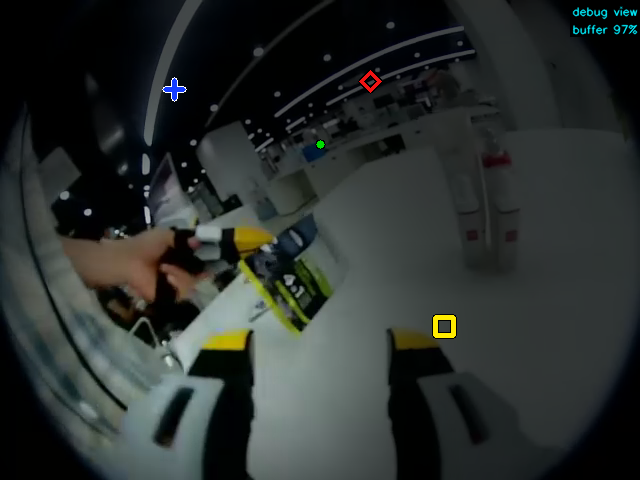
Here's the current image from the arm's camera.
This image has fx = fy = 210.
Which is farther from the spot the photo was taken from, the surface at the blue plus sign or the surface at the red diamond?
surface at the red diamond

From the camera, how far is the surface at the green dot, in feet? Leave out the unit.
9.8

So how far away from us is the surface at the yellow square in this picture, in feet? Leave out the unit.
0.6

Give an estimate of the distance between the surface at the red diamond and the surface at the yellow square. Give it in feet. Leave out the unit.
20.0

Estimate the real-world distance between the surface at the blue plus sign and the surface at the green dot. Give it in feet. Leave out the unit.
8.4

